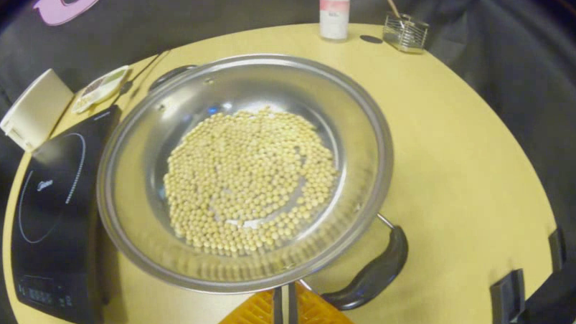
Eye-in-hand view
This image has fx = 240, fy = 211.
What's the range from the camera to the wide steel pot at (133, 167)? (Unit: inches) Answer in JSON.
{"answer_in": 8.2}
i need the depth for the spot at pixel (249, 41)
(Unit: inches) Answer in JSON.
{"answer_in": 18.3}
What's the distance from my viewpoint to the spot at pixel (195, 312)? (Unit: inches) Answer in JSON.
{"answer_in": 6.2}
